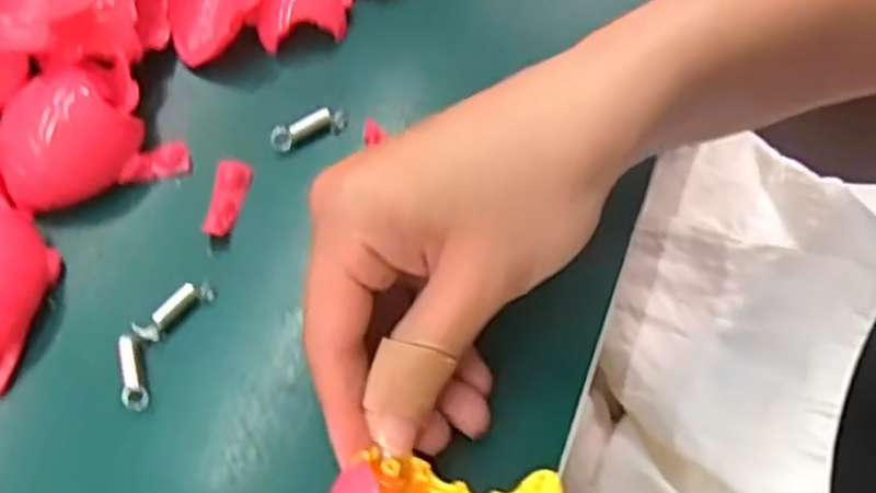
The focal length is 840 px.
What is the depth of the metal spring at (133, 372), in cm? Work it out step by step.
Edges: (130, 333), (136, 411)
Physical size ≈ 2.4 cm
Apparent size = √((136 - 130)² + (411 - 333)²) = 78 px
Distance from the camera = focal length · physical size / apparent size = 840 · 2.4 / 78 = 25.8 cm
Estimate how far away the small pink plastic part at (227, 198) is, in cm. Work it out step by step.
Edges: (237, 160), (217, 238)
Physical size ≈ 2.7 cm
Apparent size = √((237 - 217)² + (238 - 160)²) = 81 px
Distance from the camera = focal length · physical size / apparent size = 840 · 2.7 / 81 = 28.0 cm
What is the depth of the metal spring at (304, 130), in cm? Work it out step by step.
Edges: (271, 143), (346, 115)
Physical size ≈ 2.8 cm
Apparent size = √((346 - 271)² + (143 - 115)²) = 80 px
Distance from the camera = focal length · physical size / apparent size = 840 · 2.8 / 80 = 29.4 cm
